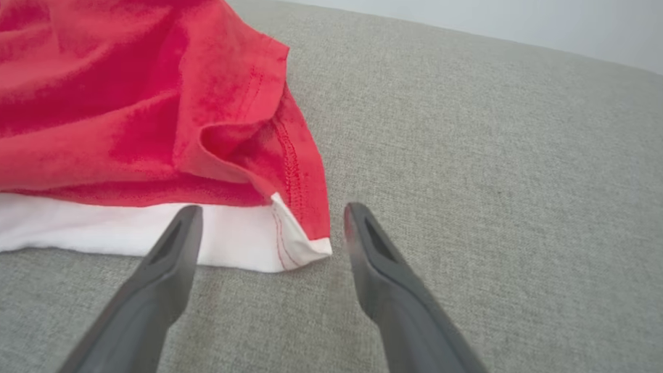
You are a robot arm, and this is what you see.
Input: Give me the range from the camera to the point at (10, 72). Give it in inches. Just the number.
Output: 5.9
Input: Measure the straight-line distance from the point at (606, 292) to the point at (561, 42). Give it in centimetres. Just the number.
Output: 48.8
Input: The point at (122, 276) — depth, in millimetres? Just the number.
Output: 123
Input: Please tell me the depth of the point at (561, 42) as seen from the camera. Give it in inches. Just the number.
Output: 20.7
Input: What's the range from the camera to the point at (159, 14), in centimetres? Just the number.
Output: 15.8
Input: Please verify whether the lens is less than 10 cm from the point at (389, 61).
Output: No
